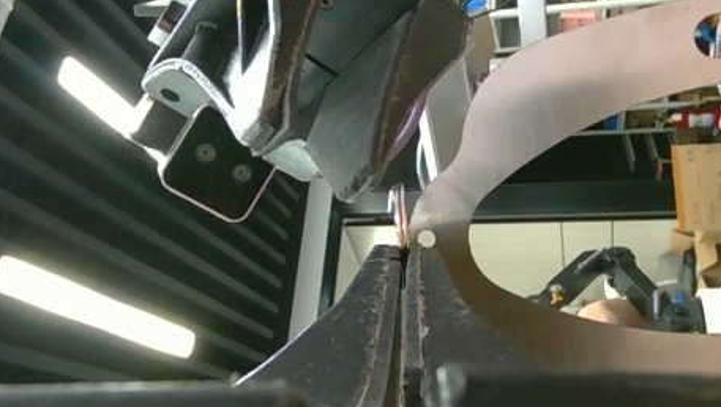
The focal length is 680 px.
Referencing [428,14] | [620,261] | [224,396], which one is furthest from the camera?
[620,261]

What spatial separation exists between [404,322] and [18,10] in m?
2.57

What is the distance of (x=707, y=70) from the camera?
0.14m

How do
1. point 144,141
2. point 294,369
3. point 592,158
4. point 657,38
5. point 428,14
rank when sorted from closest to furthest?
point 294,369 < point 657,38 < point 428,14 < point 144,141 < point 592,158

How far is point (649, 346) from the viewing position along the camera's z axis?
0.502ft

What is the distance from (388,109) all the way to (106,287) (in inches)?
111.36

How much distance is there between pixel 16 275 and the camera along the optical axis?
2300 millimetres

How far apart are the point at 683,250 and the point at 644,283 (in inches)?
134.96

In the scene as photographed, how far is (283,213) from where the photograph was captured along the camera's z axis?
3.92m

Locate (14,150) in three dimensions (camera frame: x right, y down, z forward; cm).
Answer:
(-113.2, -17.7, 229.1)

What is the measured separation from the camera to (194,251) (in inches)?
131.99

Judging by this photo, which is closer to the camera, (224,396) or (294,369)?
(224,396)

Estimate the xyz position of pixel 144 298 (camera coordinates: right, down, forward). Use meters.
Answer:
(-0.929, 0.410, 3.023)

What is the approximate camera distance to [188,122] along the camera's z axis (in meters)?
0.29

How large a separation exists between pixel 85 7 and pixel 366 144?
2.82m

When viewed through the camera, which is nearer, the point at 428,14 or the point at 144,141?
the point at 428,14

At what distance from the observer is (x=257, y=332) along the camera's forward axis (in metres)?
3.92

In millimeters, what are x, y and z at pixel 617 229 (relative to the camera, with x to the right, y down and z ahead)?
(1582, 159, 4063)

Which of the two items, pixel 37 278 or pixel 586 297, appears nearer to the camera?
pixel 586 297

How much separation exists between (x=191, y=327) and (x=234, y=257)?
18.27 inches

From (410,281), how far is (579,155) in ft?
15.24

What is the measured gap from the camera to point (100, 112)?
2689 mm

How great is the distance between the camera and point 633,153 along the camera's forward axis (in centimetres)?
440.2
